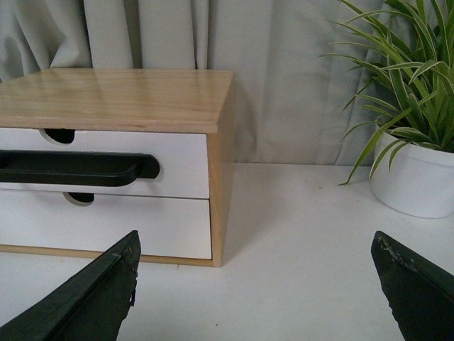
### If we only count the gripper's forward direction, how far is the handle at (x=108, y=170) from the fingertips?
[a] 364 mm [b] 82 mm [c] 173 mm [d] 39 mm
[c] 173 mm

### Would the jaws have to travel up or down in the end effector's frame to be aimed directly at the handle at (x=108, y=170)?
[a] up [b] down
[b] down

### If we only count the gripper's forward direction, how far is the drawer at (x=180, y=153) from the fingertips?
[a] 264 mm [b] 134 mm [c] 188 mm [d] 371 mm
[c] 188 mm

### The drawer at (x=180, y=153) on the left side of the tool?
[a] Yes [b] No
[a] Yes

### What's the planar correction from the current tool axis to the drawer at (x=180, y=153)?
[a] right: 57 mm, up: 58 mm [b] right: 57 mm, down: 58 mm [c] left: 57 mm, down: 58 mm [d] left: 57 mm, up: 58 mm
[c] left: 57 mm, down: 58 mm

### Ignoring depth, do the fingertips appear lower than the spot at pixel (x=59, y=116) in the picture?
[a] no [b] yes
[b] yes

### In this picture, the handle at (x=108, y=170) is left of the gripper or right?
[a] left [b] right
[a] left

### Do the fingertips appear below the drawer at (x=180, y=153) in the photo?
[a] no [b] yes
[b] yes

